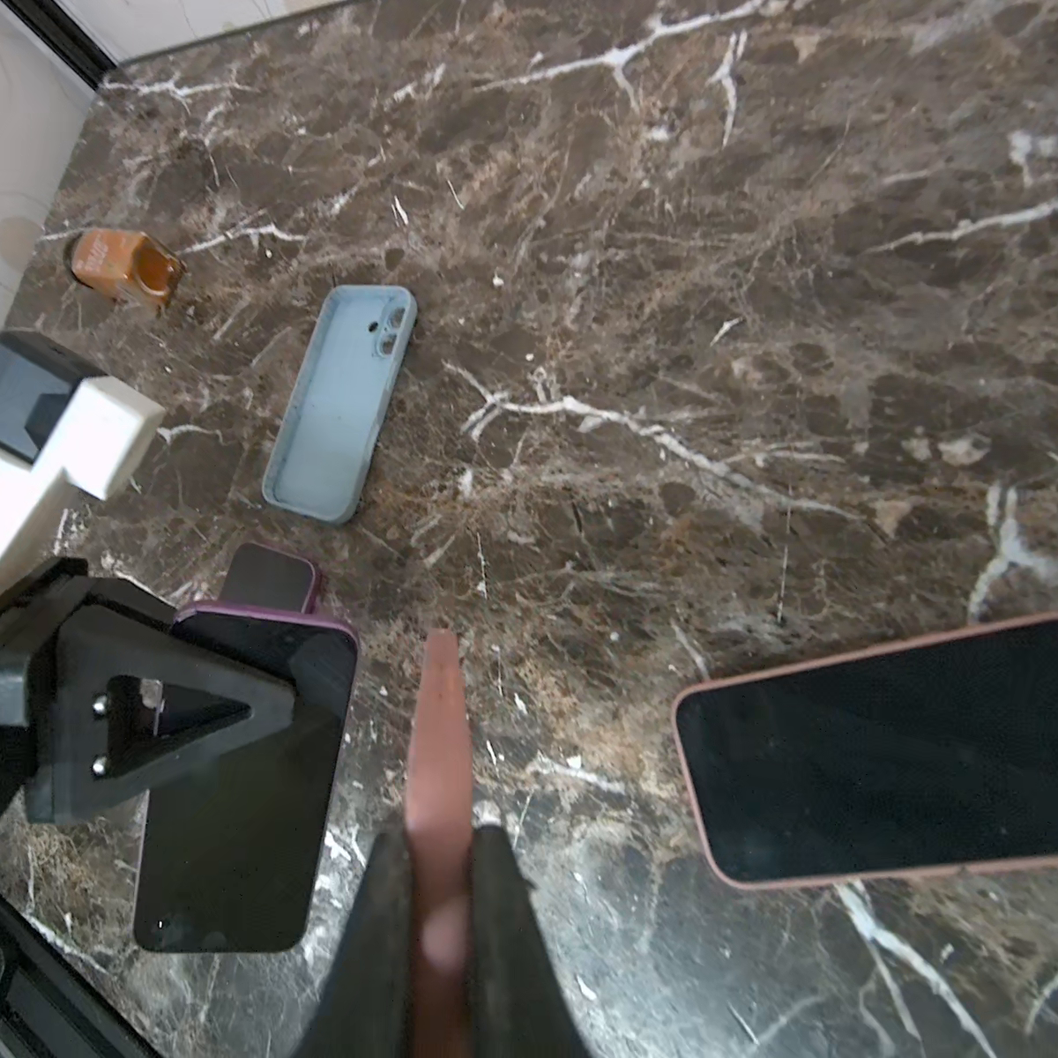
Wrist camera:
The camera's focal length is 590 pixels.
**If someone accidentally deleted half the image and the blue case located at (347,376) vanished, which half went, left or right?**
left

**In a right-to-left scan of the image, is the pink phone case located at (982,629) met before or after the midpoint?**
before

